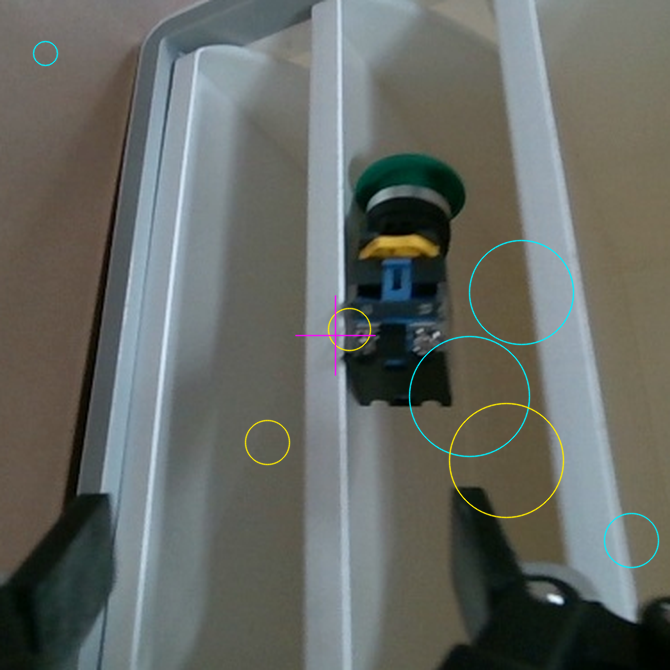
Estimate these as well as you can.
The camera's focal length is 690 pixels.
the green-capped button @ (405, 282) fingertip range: 6.7 centimetres
